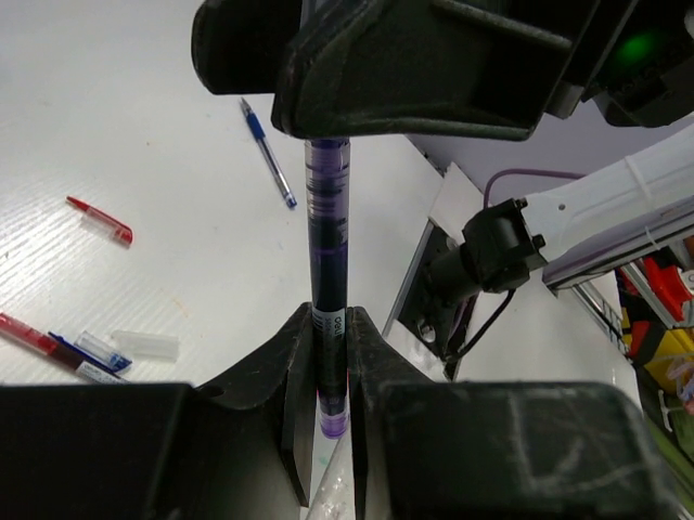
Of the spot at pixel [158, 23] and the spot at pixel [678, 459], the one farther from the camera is the spot at pixel [678, 459].
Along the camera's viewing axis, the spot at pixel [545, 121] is 67 cm out.
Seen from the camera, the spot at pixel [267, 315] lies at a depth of 37 cm.
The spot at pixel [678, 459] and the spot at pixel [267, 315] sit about 404 cm from each other.
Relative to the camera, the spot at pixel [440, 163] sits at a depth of 76 cm.
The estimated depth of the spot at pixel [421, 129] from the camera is 9 cm.
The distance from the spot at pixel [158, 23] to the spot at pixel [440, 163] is 49 cm.
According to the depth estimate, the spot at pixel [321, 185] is 9 cm from the camera.
